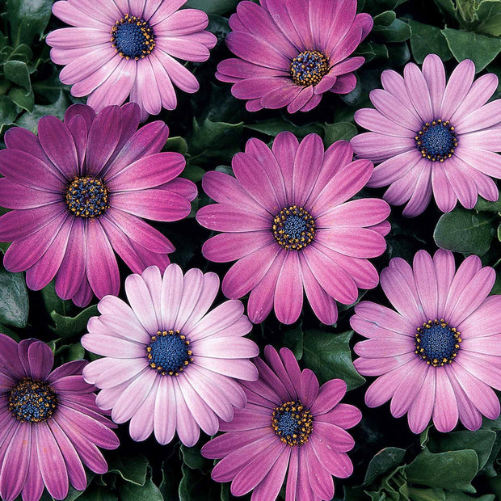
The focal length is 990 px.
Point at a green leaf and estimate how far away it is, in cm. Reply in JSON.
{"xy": [465, 443], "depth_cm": 33.1}
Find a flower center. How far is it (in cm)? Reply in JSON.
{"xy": [32, 401], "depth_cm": 31.1}
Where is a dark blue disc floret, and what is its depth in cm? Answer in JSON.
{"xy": [437, 343], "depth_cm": 32.3}
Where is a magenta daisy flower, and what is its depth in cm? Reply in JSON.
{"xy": [295, 226], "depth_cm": 31.8}
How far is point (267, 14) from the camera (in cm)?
32.9
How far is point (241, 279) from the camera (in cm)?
30.9
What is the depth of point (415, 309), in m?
0.326
